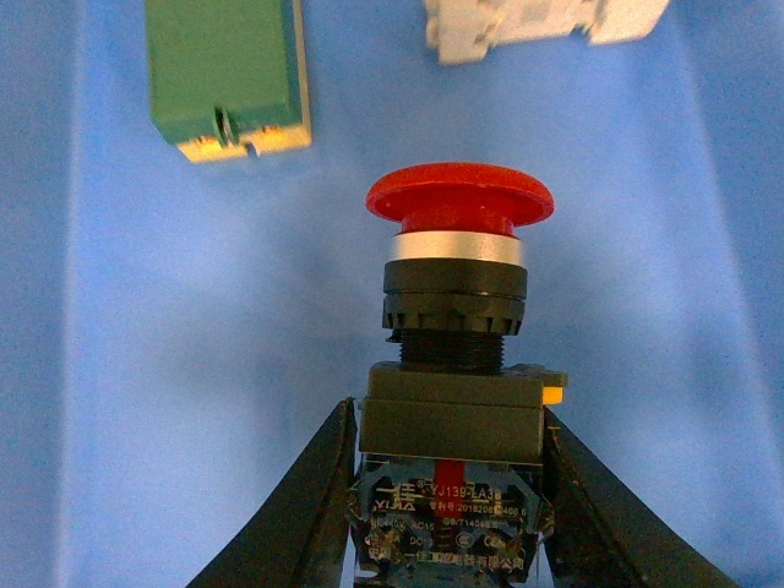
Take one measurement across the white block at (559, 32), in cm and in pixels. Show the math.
Real size ≈ 7.4 cm
Opposite edges: (425, 32), (649, 32)
Size in the image = 649 - 425 = 224 px
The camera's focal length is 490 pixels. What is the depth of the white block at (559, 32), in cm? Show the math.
Depth = focal length × real size / size in the image = 490 × 7.4 / 224 = 16.2 cm
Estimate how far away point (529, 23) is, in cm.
15.6
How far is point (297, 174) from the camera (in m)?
0.16
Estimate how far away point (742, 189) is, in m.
0.15
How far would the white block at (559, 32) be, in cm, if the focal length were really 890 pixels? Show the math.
Depth = focal length × real size / size in the image = 890 × 7.4 / 224 = 29.4 cm
